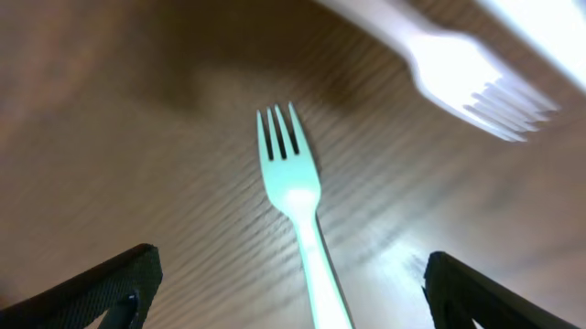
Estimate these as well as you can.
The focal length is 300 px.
Tell me which way, left or right, the TCP should go for the white utensil handle at (328, 309). Answer in a sentence.
Aligning the TCP with the white utensil handle at (328, 309) requires a shift to the right.
What's the range from the camera to the white utensil handle at (328, 309)? (Unit: meters) Answer in a sentence.
The scene depth at the white utensil handle at (328, 309) is 0.172 m.
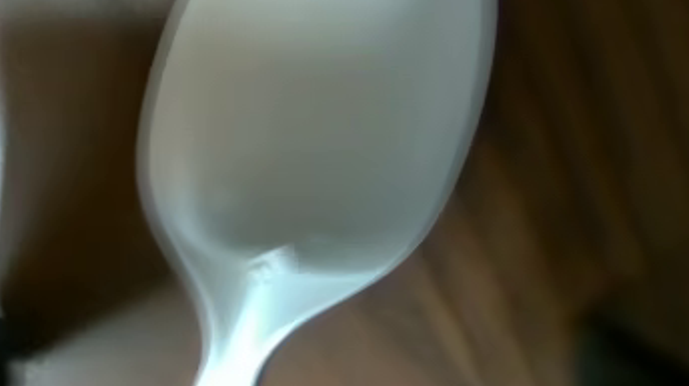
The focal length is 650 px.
What's the range from the camera to the spoon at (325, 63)? (Unit: meters) Answer in a sentence.
The scene depth at the spoon is 0.077 m.
